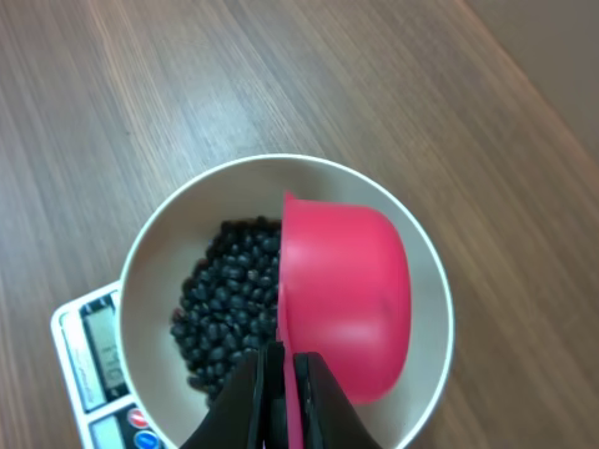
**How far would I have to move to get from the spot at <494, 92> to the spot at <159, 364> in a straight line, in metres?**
around 0.387 metres

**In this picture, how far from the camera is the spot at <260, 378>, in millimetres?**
around 77 millimetres

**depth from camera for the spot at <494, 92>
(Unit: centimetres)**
around 40.4 centimetres

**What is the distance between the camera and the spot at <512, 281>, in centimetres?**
around 33.2 centimetres

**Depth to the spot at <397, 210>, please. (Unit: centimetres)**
around 22.7 centimetres

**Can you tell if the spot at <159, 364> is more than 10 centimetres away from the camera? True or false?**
true

